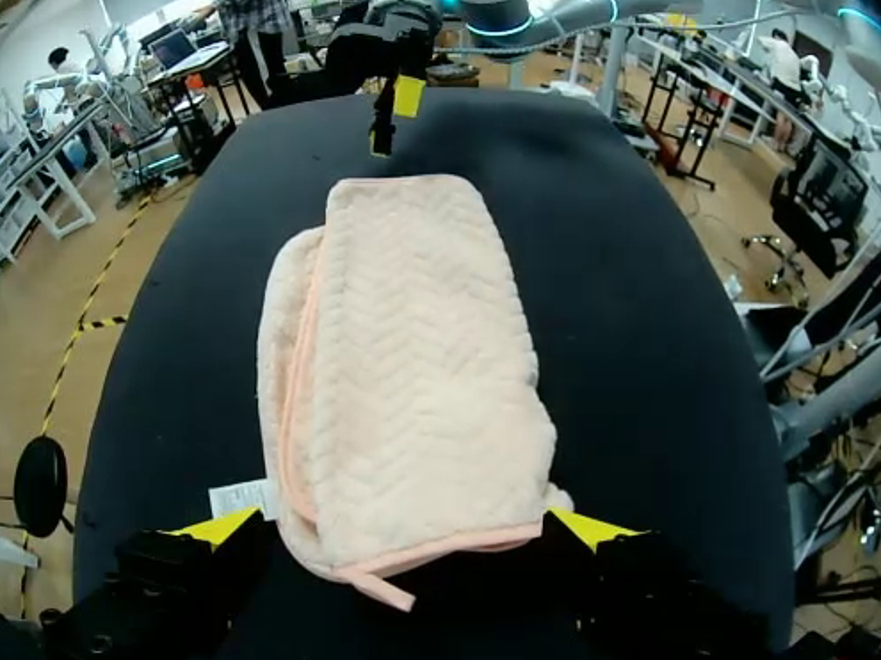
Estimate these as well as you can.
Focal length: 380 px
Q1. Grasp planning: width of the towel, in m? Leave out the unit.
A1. 0.197

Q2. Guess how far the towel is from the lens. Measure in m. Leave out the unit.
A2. 0.254

